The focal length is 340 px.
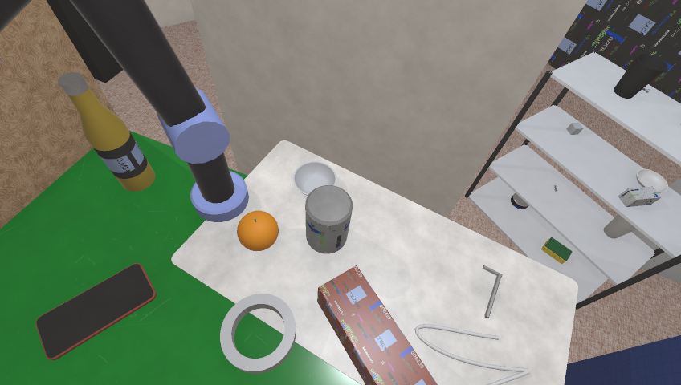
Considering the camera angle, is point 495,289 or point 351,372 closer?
point 351,372

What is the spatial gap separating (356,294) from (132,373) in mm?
333

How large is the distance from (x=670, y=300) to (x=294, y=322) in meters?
1.786

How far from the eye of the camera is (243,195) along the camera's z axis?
0.616m

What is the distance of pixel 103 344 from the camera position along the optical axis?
0.496 meters

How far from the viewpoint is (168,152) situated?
0.705 m

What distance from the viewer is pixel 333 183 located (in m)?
0.662

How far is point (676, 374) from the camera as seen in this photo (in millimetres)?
552

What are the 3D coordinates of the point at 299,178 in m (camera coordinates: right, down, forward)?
(-0.080, -0.028, 0.675)

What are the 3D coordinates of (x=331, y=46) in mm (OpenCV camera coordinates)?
(-21, -334, 779)

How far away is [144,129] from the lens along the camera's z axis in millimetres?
1801

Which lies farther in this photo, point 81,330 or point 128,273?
point 128,273

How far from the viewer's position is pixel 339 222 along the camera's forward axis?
20.22 inches

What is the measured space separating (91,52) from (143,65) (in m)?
1.959

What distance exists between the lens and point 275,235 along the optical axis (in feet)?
1.869

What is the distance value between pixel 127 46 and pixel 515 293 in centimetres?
64.8

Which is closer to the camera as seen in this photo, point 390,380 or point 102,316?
point 390,380
